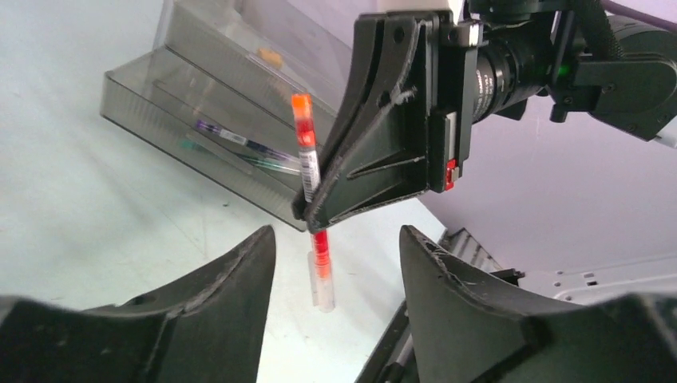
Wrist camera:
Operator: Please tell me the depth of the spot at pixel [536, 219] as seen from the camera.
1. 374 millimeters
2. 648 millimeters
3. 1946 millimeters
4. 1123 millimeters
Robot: 2
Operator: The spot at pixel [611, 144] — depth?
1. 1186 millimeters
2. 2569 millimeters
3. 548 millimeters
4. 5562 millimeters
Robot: 3
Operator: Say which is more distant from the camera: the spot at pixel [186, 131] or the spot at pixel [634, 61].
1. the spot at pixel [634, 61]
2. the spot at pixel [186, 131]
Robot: 2
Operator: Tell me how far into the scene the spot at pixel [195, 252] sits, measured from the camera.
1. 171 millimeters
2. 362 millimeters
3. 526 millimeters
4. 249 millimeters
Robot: 2
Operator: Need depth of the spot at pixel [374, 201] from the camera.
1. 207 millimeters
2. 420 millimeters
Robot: 1
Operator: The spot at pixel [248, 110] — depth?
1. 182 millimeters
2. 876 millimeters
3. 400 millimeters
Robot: 3
